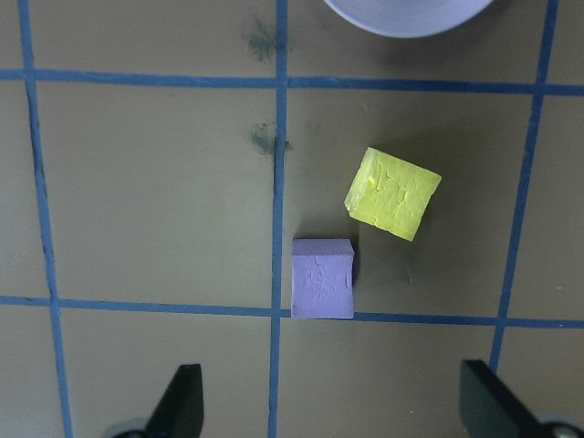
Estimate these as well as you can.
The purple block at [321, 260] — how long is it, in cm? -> It's about 7.5cm long.
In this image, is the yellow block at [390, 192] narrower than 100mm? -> Yes
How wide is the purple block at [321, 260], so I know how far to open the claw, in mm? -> About 53mm, judging by the image.
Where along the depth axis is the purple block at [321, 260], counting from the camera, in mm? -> Estimated at 377mm.
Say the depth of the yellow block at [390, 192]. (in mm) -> Roughly 361mm.
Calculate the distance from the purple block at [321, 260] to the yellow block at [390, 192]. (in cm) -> Looks like 8.5cm.
